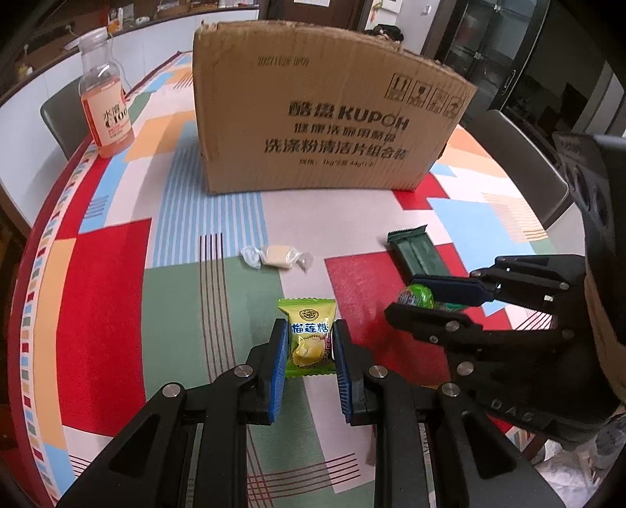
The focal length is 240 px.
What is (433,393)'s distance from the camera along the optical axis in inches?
2.72

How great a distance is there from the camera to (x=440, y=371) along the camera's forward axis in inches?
6.31

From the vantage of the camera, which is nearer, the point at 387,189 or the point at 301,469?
the point at 301,469

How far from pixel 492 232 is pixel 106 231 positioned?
1.526ft

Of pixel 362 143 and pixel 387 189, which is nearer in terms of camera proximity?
pixel 362 143

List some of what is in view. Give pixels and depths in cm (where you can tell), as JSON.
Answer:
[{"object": "clear twist wrapper", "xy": [277, 256]}, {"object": "yellow-green durian candy packet", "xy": [308, 336], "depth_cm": 11.6}, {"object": "colourful patterned tablecloth", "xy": [110, 281], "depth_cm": 15.1}, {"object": "cardboard box", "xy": [325, 117], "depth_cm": 15.9}, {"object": "dark green snack bar", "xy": [419, 256], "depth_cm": 20.0}]

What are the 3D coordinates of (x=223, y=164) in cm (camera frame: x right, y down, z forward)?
(-7.2, -8.5, 17.8)

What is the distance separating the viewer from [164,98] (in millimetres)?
323

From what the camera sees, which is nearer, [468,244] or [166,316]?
[166,316]

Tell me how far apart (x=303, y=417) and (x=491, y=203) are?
0.406m

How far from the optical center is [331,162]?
0.203 m

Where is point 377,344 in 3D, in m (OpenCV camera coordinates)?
(0.050, 0.058, 0.166)

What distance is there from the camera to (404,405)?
2.41 inches

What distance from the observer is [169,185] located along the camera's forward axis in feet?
0.692

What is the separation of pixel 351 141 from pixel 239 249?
0.429ft

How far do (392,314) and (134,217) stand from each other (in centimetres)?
23.7

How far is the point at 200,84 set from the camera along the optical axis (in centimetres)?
11.1

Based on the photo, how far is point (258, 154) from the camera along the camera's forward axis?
0.585ft
